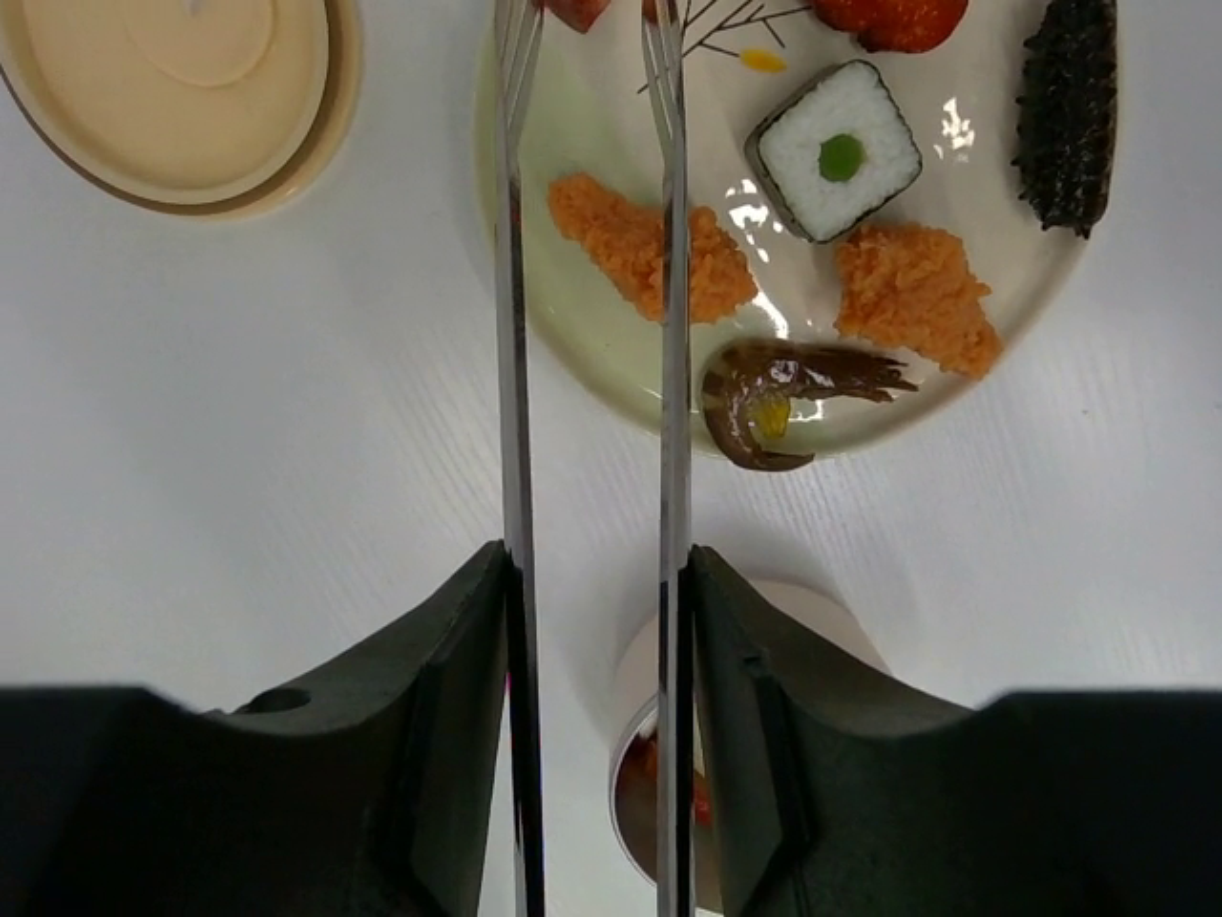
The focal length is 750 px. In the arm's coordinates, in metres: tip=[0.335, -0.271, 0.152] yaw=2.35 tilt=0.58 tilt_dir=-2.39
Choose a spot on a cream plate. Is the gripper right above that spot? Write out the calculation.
Cream plate: at (592, 123)
Where the gripper would land: (601, 413)
Gap right in the picture ~ -0.004 m
Gap up in the picture ~ 0.100 m
Picture right, in the arm's axes = (cos(yaw), sin(yaw)) = (cos(2.35), sin(2.35)) = (-0.703, 0.711)
Picture up, in the arm's axes = (-sin(yaw), cos(yaw)) = (-0.711, -0.703)
Move = gap right * picture right + gap up * picture up = -0.004 * (-0.703, 0.711) + 0.100 * (-0.711, -0.703) = (-0.068, -0.073) m
Target = tip + move = (0.335, -0.271) + (-0.068, -0.073) = (0.267, -0.344) m
Distance to move = sqrt((-0.068)**2 + (-0.073)**2) = 0.100 m
Lined up (within 0.02 m)? 0.100 >= 0.02, so no
